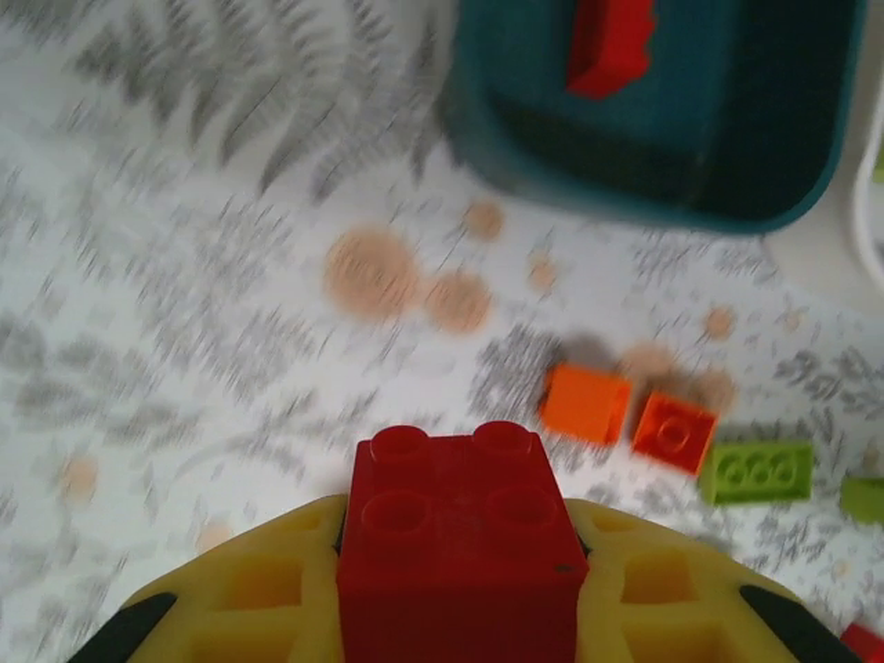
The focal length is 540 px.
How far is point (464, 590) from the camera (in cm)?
6.1
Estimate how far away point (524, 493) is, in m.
0.075
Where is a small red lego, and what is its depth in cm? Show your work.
Pixel: (464, 567)
Endpoints: (343, 542), (579, 542)
Apparent size = 579 − 343 = 236 px
Actual size ≈ 3.0 cm
Depth = focal length × actual size ÷ apparent size = 540 × 3.0 ÷ 236 = 6.9 cm
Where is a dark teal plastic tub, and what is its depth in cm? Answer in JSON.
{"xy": [723, 144], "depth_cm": 26.1}
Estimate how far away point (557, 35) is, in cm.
24.8
